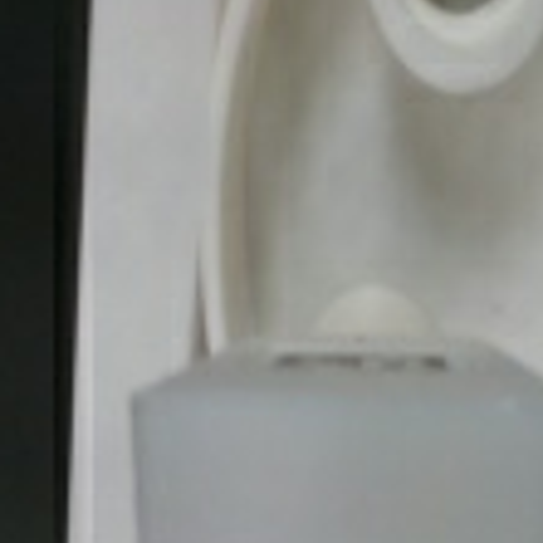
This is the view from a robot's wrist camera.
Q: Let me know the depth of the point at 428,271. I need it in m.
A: Maybe 0.141 m.
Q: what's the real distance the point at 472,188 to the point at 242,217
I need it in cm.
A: Roughly 4.1 cm in a straight line.
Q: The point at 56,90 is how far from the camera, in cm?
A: Looks like 16.2 cm.
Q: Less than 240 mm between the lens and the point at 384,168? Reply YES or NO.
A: YES
